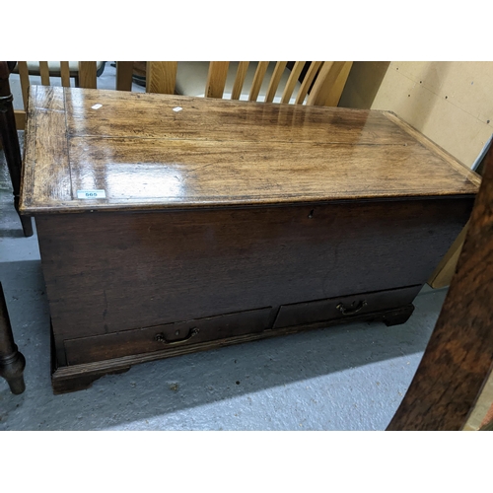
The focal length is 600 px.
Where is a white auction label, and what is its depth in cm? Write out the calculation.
Location: (91, 194)
Edge pixels: (77, 194), (105, 194)
Apparent span = 105 − 77 = 28 px
Real span ≈ 5.7 cm
Depth = focal length × real span ÷ apparent span = 600 × 5.7 ÷ 28 = 122.1 cm
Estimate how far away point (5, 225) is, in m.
2.00
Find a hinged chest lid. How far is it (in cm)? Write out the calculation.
Location: (218, 153)
Edge pixels: (25, 149), (478, 180)
Apparent span = √((478 − 25)² + (180 − 149)²) = 454 px
Real span ≈ 107.3 cm
Depth = focal length × real span ÷ apparent span = 600 × 107.3 ÷ 454 = 141.8 cm
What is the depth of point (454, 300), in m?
0.84
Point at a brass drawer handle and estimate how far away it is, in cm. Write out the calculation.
Location: (176, 342)
Edge pixels: (157, 341), (197, 333)
Apparent span = √((197 − 157)² + (341 − 333)²) = 41 px
Real span ≈ 10.6 cm
Depth = focal length × real span ÷ apparent span = 600 × 10.6 ÷ 41 = 155.1 cm
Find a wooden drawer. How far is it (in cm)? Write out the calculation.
Location: (165, 336)
Edge pixels: (66, 354), (267, 318)
Apparent span = √((267 − 66)² + (354 − 318)²) = 204 px
Real span ≈ 52.7 cm
Depth = focal length × real span ÷ apparent span = 600 × 52.7 ÷ 204 = 155.0 cm
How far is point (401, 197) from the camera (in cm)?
141.8
